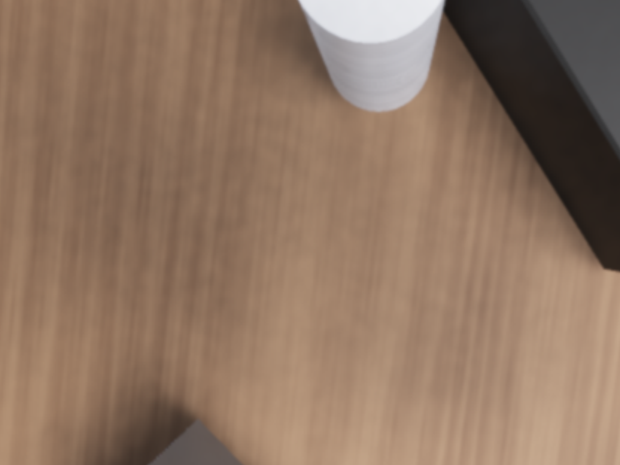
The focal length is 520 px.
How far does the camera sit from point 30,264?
0.536 ft

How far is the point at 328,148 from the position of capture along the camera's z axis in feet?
0.49

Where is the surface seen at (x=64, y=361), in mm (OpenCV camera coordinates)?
(-70, 38, 162)

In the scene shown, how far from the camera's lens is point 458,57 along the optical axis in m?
0.14

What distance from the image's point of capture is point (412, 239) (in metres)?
0.15

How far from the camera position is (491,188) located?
14.2 cm

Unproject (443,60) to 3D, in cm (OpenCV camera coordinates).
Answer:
(3.8, -4.8, 14.4)

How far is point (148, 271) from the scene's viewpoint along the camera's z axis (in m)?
0.16

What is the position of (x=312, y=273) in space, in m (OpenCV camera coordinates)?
(0.001, 0.012, 0.150)

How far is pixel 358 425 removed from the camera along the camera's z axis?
0.15 metres

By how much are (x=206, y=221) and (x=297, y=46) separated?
5.5 cm

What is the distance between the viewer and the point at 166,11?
157 mm

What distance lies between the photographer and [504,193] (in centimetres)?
14.1
